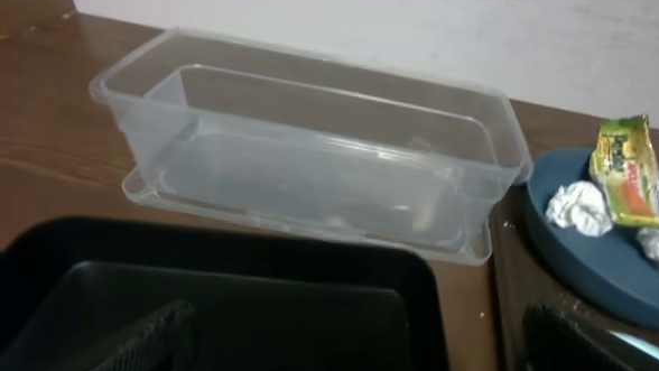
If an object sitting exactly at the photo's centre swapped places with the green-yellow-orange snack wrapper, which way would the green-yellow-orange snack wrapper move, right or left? left
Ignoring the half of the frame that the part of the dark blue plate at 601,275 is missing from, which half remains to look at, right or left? right
